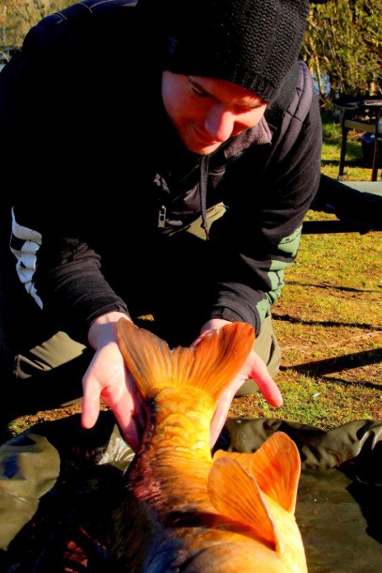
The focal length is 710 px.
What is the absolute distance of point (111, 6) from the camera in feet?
7.47

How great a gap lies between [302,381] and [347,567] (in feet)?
4.40

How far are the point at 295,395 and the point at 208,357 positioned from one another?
3.95 feet

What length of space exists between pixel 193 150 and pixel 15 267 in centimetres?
95

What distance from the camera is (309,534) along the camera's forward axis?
1.97 meters

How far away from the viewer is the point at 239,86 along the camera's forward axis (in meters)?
1.70

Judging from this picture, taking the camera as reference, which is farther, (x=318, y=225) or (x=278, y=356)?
(x=318, y=225)

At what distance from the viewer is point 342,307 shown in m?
4.21

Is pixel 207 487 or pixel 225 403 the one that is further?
pixel 225 403

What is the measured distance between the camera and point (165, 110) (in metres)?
1.95

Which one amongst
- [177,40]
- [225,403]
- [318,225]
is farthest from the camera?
[318,225]

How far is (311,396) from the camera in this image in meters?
3.01

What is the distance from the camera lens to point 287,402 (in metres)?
2.97

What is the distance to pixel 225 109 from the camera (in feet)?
5.70

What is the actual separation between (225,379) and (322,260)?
3594 millimetres

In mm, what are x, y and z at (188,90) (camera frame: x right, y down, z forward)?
(-5, -489, 1754)

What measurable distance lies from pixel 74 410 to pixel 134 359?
3.68ft

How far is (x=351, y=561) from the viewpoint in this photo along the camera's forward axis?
6.19 feet

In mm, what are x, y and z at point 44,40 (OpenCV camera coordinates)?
(-471, -788, 2253)

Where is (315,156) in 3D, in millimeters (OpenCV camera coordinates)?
(422, -438, 2387)

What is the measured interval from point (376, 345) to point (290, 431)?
1.41 m

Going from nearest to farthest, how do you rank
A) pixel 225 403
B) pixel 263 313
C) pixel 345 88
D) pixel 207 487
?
1. pixel 207 487
2. pixel 225 403
3. pixel 263 313
4. pixel 345 88

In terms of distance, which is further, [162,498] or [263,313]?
[263,313]
